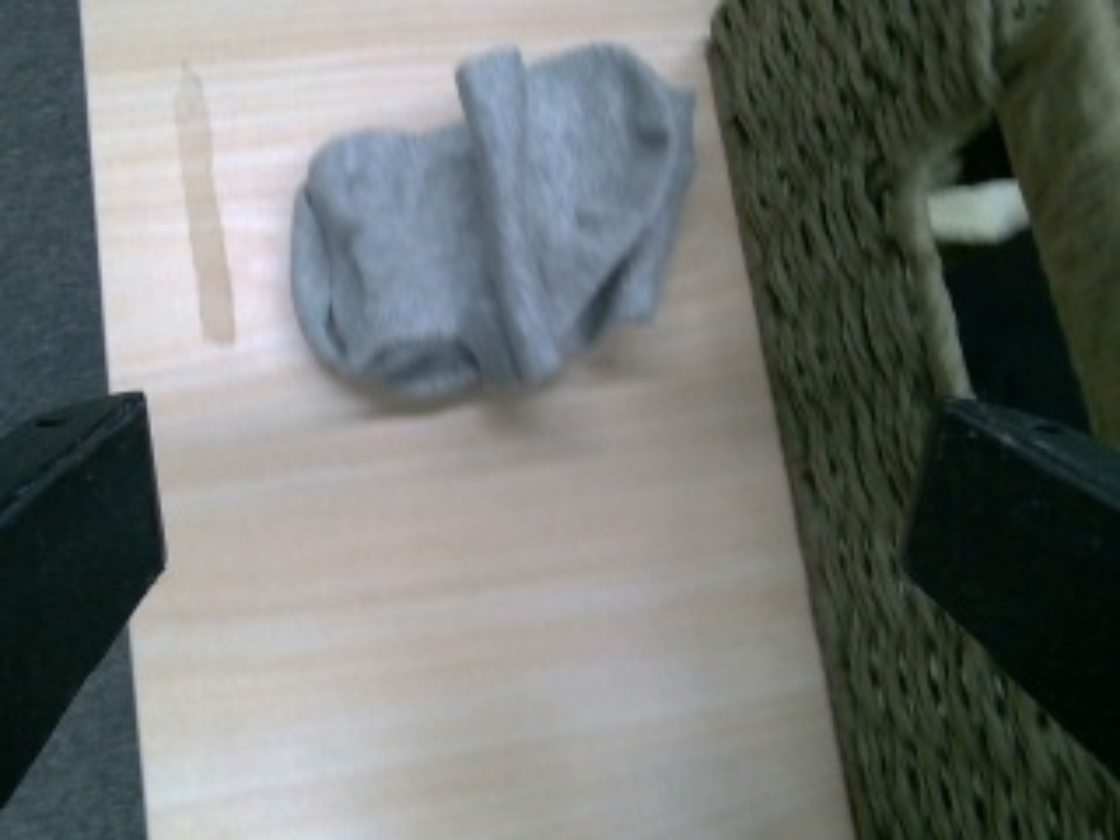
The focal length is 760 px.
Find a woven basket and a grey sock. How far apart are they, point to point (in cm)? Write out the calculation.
Woven basket: at (859, 82), depth ≈ 16.8 cm
Grey sock: at (488, 229), depth ≈ 19.6 cm
Offset across the image ≈ 8.6 cm
Depth offset = 19.6 - 16.8 = 2.8 cm
Straight-line distance = sqrt(offset across the image^2 + depth offset^2) = sqrt(8.6^2 + 2.8^2) = 9.0 cm
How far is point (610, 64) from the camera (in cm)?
21.1
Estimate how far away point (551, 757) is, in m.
0.203
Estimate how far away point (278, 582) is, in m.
0.207
